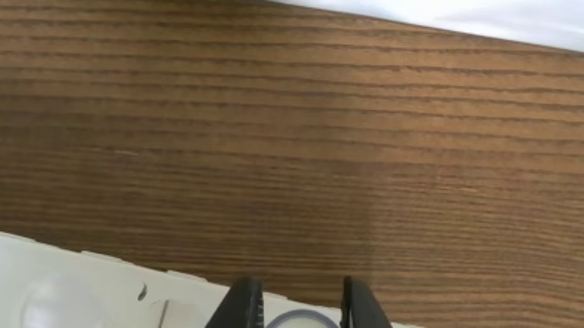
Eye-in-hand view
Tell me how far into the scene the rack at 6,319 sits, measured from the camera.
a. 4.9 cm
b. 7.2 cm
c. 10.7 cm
c
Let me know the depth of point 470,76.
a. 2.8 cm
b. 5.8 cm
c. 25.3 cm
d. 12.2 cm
c
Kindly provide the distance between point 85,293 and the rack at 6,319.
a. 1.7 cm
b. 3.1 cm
a
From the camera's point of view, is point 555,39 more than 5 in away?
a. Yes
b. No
a
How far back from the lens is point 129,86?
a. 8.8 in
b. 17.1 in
a
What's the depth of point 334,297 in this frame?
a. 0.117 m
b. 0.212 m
b
